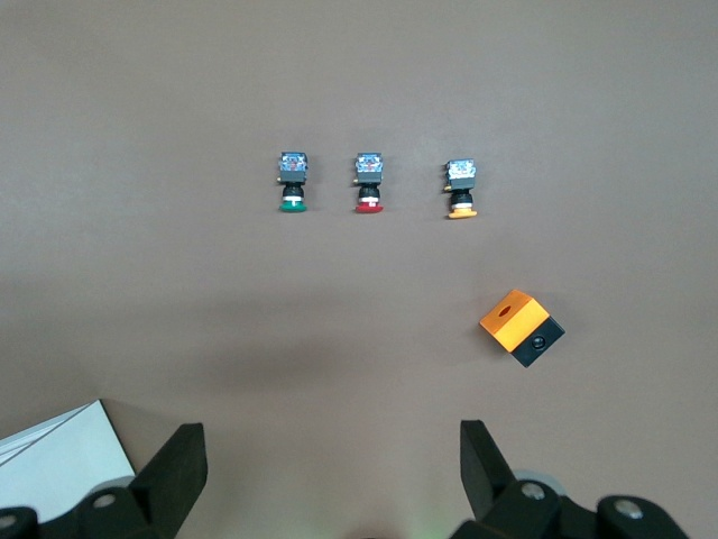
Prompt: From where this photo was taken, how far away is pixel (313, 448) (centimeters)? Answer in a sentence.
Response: The camera is separated from pixel (313, 448) by 66.7 cm.

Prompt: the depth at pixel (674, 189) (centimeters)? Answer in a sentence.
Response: The depth of pixel (674, 189) is 61.2 cm.

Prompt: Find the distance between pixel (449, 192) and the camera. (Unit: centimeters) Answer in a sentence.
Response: From where the picture was taken, pixel (449, 192) is about 61.6 cm away.

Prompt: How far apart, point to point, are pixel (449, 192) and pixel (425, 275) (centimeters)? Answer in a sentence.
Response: The Euclidean distance from pixel (449, 192) to pixel (425, 275) measures 12.3 cm.

